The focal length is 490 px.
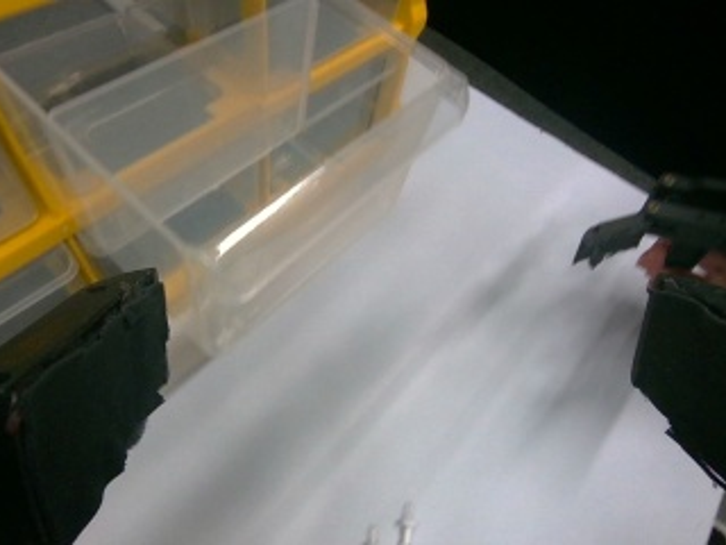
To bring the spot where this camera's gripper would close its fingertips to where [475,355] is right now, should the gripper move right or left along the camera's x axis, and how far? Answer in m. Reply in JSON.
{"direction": "right", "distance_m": 0.069}

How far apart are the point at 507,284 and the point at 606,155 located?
1127mm

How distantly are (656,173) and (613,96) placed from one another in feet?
0.746

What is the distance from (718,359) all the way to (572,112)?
4.628 feet

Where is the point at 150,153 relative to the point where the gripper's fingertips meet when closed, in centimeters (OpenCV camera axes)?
(-8.5, -5.1, 6.5)

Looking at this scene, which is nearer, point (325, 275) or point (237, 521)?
point (237, 521)

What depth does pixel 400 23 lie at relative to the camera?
32.5 centimetres

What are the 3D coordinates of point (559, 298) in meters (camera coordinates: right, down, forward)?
(0.149, 0.020, 0.375)

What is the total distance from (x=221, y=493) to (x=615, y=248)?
0.262 metres

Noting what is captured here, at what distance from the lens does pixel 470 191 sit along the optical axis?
0.418m

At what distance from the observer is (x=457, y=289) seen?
365 millimetres

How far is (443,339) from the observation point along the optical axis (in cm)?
34.2

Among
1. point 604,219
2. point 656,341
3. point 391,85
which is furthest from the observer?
point 604,219

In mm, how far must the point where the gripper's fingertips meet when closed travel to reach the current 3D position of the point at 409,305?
240

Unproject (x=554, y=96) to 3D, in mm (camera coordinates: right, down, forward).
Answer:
(514, -472, 1326)

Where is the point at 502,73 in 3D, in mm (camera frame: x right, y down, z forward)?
(394, -561, 1394)

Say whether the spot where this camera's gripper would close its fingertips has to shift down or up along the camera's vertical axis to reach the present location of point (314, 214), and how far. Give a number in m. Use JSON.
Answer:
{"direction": "up", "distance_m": 0.024}

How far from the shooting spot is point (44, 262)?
212 mm

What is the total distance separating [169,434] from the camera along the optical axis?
0.920ft

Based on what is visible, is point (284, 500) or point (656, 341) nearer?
point (656, 341)

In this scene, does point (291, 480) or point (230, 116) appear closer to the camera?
point (230, 116)

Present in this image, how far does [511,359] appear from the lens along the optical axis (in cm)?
34.2

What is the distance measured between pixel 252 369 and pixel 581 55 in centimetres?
123.8

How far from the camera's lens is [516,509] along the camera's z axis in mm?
290

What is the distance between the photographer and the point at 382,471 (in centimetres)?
28.9

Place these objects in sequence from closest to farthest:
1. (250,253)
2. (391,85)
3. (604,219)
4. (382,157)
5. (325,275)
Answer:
(250,253) < (382,157) < (391,85) < (325,275) < (604,219)

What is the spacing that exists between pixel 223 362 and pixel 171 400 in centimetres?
3.8
